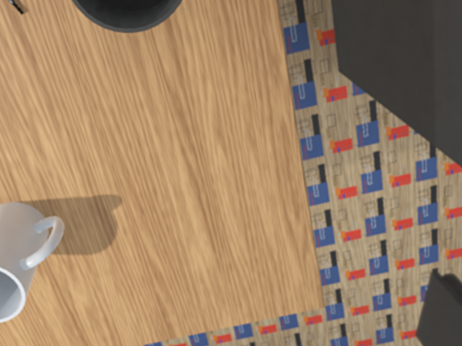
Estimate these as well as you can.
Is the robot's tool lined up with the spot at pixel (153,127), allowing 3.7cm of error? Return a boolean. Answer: false
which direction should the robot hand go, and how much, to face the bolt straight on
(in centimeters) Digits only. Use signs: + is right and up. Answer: -11.9, +2.8
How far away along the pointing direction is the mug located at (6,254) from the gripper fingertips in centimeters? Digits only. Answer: 28.5
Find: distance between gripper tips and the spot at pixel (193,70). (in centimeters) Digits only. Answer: 36.5
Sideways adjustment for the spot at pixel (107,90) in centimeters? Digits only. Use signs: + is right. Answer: -4.3
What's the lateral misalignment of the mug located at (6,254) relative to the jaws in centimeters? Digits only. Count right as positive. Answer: -13.0
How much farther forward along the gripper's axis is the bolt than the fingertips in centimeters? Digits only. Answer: 35.4
